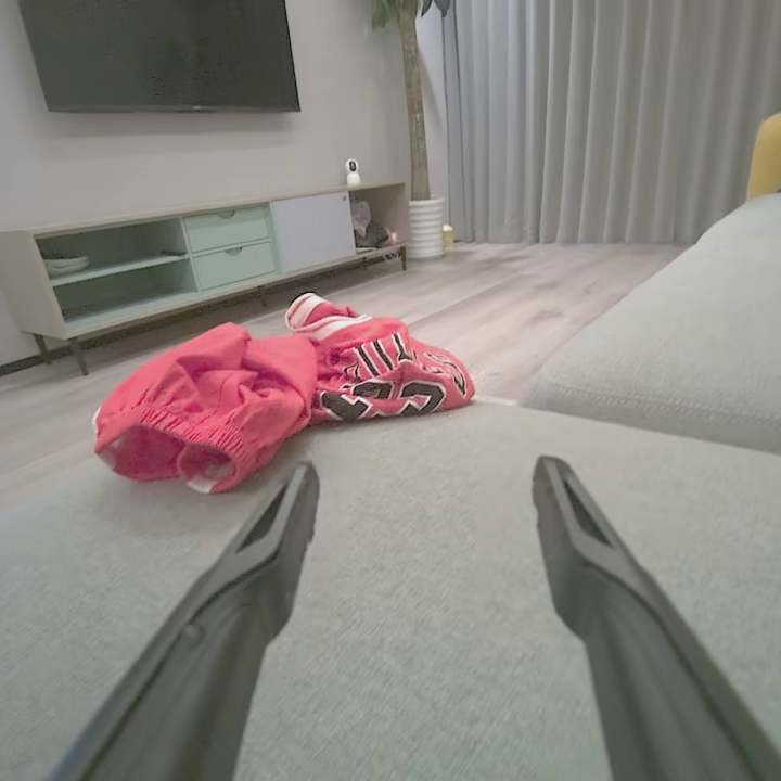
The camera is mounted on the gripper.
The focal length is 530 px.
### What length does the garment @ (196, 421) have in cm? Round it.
18 centimetres

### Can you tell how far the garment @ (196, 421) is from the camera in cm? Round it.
35 centimetres

